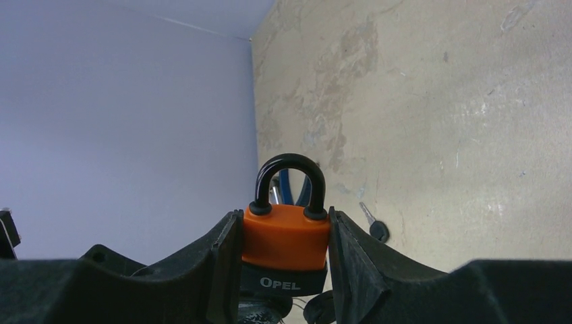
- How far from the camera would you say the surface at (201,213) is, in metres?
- Around 0.641 m.
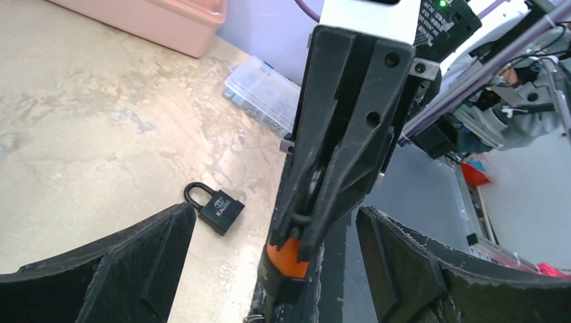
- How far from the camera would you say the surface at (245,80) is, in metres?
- Around 0.596 m.
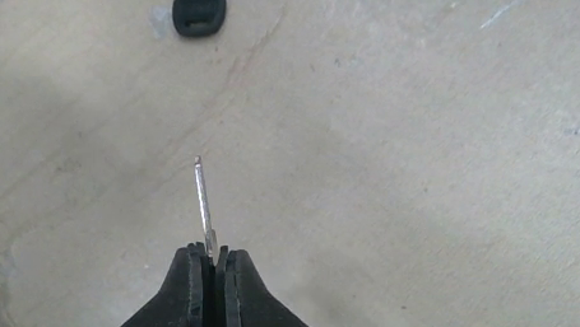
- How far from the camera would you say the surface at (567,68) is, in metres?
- Around 0.234 m.
